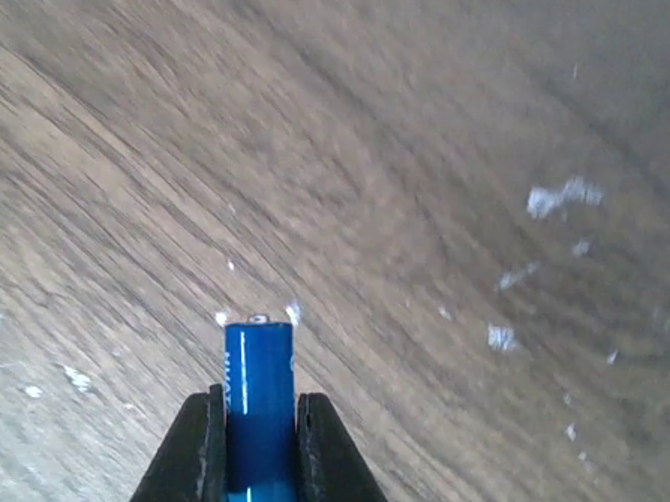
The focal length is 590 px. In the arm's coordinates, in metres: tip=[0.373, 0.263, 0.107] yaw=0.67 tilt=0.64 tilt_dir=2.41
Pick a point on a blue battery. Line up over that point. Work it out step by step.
Blue battery: at (258, 346)
Spot straight below the gripper: (284, 429)
Offset right in the picture ≈ -0.002 m
Offset up in the picture ≈ 0.013 m
Picture right, in the arm's axes = (cos(yaw), sin(yaw)) = (cos(0.67), sin(0.67)) = (0.784, 0.621)
Picture up, in the arm's axes = (-sin(yaw), cos(yaw)) = (-0.621, 0.784)
Move = offset right * picture right + offset up * picture up = -0.002 * (0.784, 0.621) + 0.013 * (-0.621, 0.784) = (-0.010, 0.009) m
Target = tip + move = (0.373, 0.263) + (-0.010, 0.009) = (0.363, 0.272) m
Distance to move = sqrt((-0.010)^2 + 0.009^2) = 0.013 m
Lined up before the move (within 0.02 m)? 0.013 < 0.02, so yes
